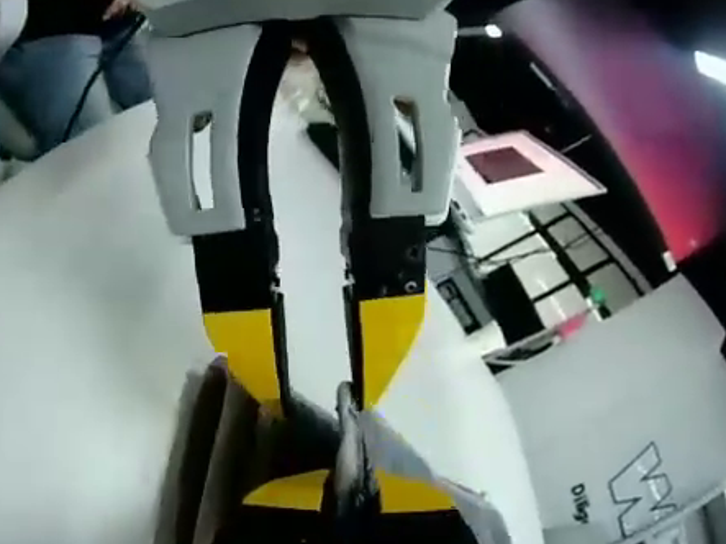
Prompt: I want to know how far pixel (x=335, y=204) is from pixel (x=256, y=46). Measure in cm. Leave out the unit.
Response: 34.7

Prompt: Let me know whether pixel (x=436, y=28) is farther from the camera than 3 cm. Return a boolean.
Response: true

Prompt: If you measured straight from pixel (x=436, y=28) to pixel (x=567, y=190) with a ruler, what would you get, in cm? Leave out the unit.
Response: 51.5

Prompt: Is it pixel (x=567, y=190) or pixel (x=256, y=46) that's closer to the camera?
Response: pixel (x=256, y=46)

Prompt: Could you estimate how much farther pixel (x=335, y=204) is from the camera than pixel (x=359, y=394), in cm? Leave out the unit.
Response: 31.2

